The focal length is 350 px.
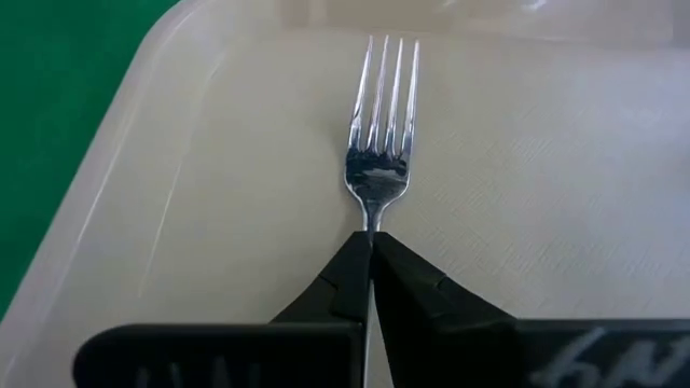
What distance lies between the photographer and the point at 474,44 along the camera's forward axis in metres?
0.172

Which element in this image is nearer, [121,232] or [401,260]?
[401,260]

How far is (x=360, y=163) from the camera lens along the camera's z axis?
130 mm

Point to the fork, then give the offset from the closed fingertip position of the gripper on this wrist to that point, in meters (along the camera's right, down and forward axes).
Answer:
[376,175], offset (0.002, -0.024, 0.017)

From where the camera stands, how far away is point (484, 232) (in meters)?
0.121

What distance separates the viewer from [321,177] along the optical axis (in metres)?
0.131

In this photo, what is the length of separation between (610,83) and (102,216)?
21.3 cm

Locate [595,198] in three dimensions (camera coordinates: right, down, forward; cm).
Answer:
(9.3, 0.3, 12.8)

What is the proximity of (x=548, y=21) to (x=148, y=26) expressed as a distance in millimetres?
205

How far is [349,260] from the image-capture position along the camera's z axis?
0.274ft

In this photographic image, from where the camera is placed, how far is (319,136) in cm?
14.1

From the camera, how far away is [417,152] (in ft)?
0.438

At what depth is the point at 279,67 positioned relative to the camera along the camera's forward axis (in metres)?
0.162

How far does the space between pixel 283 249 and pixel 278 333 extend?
0.083 meters

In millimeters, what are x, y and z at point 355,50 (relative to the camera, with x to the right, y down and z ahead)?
(6, -68, 169)

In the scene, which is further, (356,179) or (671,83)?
(671,83)

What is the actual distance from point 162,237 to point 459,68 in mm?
144

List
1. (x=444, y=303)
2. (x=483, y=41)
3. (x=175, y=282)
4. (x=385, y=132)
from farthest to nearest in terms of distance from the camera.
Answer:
(x=483, y=41) > (x=385, y=132) > (x=175, y=282) > (x=444, y=303)
